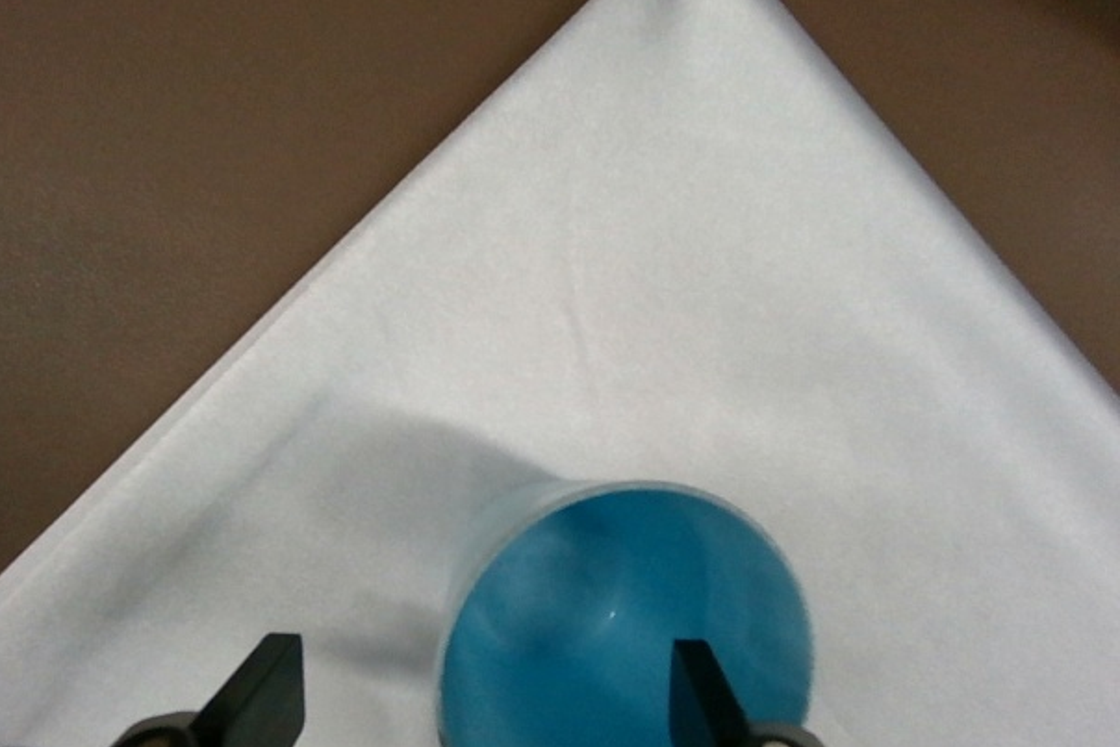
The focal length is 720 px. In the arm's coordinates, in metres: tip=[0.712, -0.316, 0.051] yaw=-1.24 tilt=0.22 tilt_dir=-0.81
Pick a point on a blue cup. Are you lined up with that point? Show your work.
Blue cup: at (594, 575)
Where the gripper would land: (465, 623)
Error right in the picture ~ 0.039 m
Error up in the picture ~ 0.011 m
Picture right, in the arm's axes = (cos(yaw), sin(yaw)) = (cos(-1.24), sin(-1.24)) = (0.325, -0.946)
Picture up, in the arm's axes = (-sin(yaw), cos(yaw)) = (0.946, 0.325)
Move = error right * picture right + error up * picture up = 0.039 * (0.325, -0.946) + 0.011 * (0.946, 0.325) = (0.023, -0.033) m
New position = tip + move = (0.712, -0.316) + (0.023, -0.033) = (0.735, -0.349) m
Distance to move = sqrt(0.023**2 + (-0.033)**2) = 0.040 m
Lined up (within 0.02 m)? 0.040 >= 0.02, so no
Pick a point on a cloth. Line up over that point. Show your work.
Cloth: at (672, 265)
Where the gripper would land: (465, 623)
Error right in the picture ~ 0.066 m
Error up in the picture ~ 0.105 m
Picture right, in the arm's axes = (cos(yaw), sin(yaw)) = (cos(-1.24), sin(-1.24)) = (0.325, -0.946)
Picture up, in the arm's axes = (-sin(yaw), cos(yaw)) = (0.946, 0.325)
Move = error right * picture right + error up * picture up = 0.066 * (0.325, -0.946) + 0.105 * (0.946, 0.325) = (0.121, -0.028) m
New position = tip + move = (0.712, -0.316) + (0.121, -0.028) = (0.833, -0.344) m
Distance to move = sqrt(0.121**2 + (-0.028)**2) = 0.124 m
Lined up before the move (within 0.02 m)? 0.124 >= 0.02, so no
